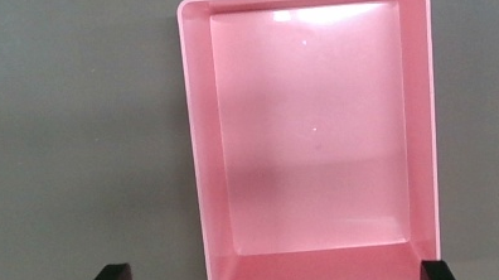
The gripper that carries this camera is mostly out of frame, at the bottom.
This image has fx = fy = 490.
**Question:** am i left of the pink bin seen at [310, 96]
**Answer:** Yep.

